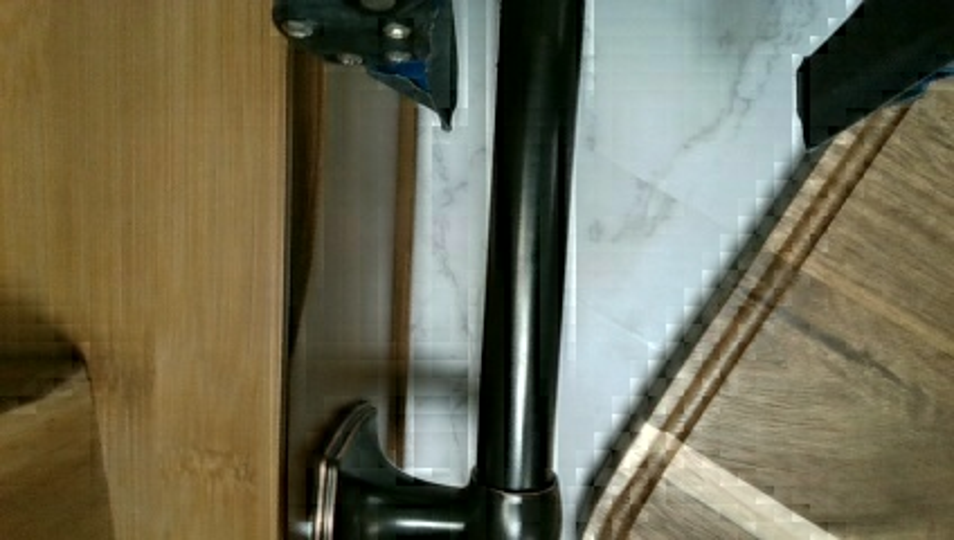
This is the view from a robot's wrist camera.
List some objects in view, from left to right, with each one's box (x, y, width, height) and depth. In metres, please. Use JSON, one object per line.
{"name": "dark bronze metal bar", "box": [475, 0, 108, 490], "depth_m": 0.173}
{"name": "wooden cutting board", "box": [585, 83, 369, 455], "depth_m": 0.241}

